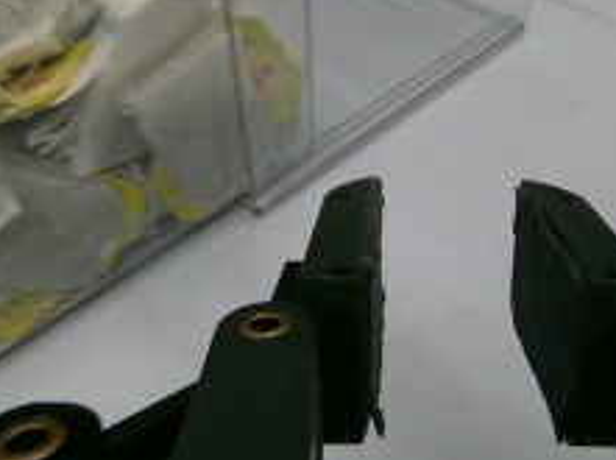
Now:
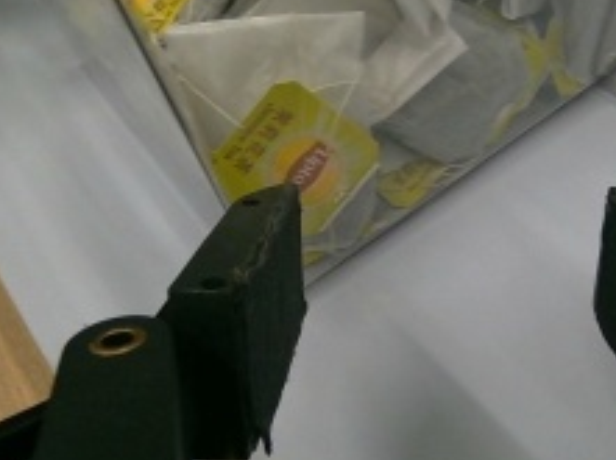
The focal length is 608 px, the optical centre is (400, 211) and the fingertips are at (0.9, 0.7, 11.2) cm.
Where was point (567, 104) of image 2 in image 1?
[196, 227]
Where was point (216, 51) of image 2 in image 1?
out of view
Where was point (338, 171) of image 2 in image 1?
out of view
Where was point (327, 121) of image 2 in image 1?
out of view
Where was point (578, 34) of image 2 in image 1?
[178, 175]
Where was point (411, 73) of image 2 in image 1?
out of view
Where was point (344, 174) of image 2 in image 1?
out of view
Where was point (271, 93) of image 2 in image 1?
out of view
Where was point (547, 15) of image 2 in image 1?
[148, 159]
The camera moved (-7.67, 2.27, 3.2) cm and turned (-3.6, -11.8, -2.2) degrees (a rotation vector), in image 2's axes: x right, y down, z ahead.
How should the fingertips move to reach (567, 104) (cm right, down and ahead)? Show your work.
Match in image 1: (196, 227)
Lens distortion: small
Corrected for the turn = (196, 227) rotated by (3.6, 11.8, 2.2) degrees = (328, 184)
Shift in x = 328 - 567 = -239 px
Pixels from centre = 328 - 400 = -72 px
Depth = (focal length * move right - pixels from centre * move ahead) / shift = (608 * (-7.67) - (-72) * 3.2) / (-239) = (-4663.36 - (-230.4)) / (-239) = -4432.96 / (-239) = 18.5 cm
Right of the camera = (x - centre x) * depth / focal length = (567 - 400) * 18.5 / 608 = 5.1 cm
Down from the camera = (y - centre y) * depth / focal length = (104 - 211) * 18.5 / 608 = -3.3 cm
From the fingertips = (right, down, depth) - fingertips = (5.1, -3.3, 18.5) - (0.9, 0.7, 11.2) = (4.2, -4.0, 7.3) cm
If I closed now, would that point be between the fingertips? no
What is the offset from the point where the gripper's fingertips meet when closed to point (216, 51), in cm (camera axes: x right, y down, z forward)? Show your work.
Match in image 1: out of view, so can't triangulate
Depth ~ 11.8 cm
Right of the camera = (x - centre x) * depth / focal length = (216 - 400) * 11.8 / 608 = -3.6 cm
Down from the camera = (y - centre y) * depth / focal length = (51 - 211) * 11.8 / 608 = -3.1 cm
From the fingertips = (right, down, depth) - fingertips = (-3.6, -3.1, 11.8) - (0.9, 0.7, 11.2) = (-4.5, -3.8, 0.6) cm
If I closed now, would that point be between the fingertips? no
